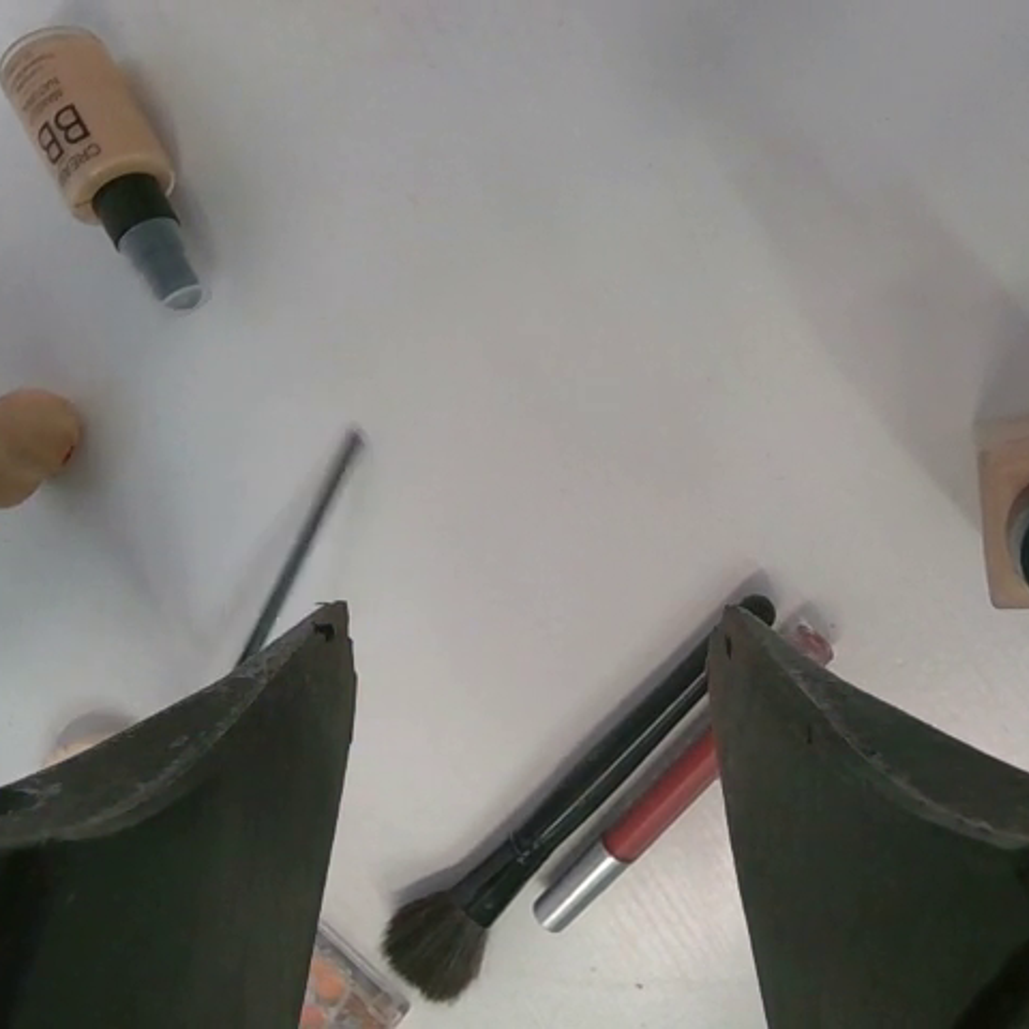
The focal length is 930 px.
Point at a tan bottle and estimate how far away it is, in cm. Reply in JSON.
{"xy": [63, 80], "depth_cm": 29.1}
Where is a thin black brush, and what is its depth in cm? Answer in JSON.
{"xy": [436, 937], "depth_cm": 31.4}
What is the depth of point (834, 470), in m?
0.247
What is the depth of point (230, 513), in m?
0.335
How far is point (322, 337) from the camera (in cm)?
30.5
